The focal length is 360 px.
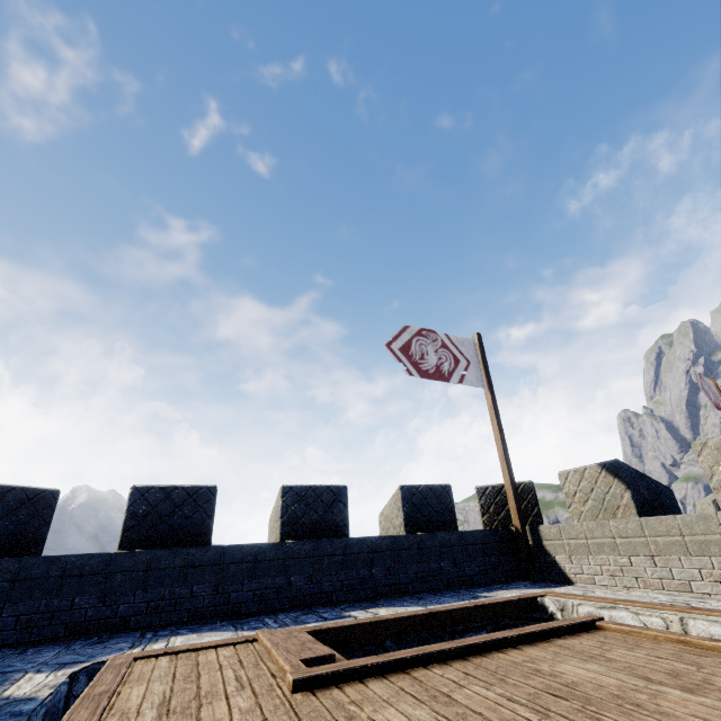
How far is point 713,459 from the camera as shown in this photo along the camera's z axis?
525 cm

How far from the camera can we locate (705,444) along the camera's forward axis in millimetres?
5355

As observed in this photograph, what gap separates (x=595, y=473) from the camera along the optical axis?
6.82 metres

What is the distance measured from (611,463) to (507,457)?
209 cm

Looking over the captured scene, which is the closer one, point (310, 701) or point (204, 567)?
point (310, 701)

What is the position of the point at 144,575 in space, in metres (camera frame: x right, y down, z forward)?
(-3.21, 3.19, 5.36)

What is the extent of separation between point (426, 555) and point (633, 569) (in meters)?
3.39

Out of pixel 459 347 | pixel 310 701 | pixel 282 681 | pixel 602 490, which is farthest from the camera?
pixel 459 347

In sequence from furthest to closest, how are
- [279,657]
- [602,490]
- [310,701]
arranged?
[602,490] > [279,657] > [310,701]

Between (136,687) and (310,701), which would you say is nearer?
(310,701)

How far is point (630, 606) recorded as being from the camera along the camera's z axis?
462cm

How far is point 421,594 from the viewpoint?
674 centimetres

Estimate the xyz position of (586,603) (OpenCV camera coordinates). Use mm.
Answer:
(3130, 3365, 4996)

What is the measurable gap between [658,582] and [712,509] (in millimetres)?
10126

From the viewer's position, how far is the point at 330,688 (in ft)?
8.65

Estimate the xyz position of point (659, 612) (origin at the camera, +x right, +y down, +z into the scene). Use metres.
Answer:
(3.51, 2.96, 4.23)

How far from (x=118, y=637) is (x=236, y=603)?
5.00 ft

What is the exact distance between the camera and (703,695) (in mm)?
2172

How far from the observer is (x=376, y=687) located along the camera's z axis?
2604mm

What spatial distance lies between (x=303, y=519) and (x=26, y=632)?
154 inches

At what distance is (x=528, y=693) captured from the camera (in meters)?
2.35

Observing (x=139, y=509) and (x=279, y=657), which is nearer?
(x=279, y=657)

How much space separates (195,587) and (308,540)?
1.85 meters
